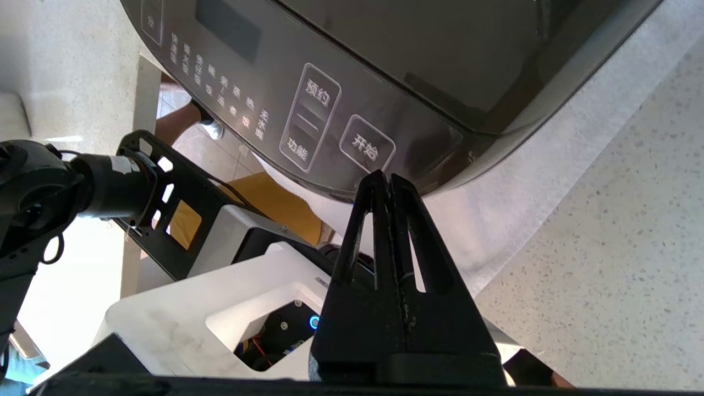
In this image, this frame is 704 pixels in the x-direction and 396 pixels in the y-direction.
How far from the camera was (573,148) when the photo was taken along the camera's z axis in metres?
0.281

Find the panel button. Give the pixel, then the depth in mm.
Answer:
[367,144], 147 mm

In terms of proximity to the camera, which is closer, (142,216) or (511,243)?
(511,243)

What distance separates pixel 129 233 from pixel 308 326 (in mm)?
335

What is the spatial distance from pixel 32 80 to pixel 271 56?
88.4 cm

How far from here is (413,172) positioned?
142 millimetres

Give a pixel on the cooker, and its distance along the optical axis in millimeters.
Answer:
(329, 82), 146 millimeters

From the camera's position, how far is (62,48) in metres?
0.650

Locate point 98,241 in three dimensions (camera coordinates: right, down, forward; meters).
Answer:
(-0.580, 0.094, 0.806)

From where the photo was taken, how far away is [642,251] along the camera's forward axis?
0.922ft

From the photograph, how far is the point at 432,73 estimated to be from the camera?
0.406ft

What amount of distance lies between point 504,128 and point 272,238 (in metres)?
0.407

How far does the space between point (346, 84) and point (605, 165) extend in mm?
241

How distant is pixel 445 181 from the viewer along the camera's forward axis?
13.9 centimetres

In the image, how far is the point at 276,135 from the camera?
0.568ft

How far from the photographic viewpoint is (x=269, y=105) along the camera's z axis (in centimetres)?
16.9

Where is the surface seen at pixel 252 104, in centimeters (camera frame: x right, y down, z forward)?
(-5.0, -4.7, 17.5)

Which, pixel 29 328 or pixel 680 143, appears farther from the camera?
pixel 29 328

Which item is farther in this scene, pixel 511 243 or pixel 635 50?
pixel 511 243
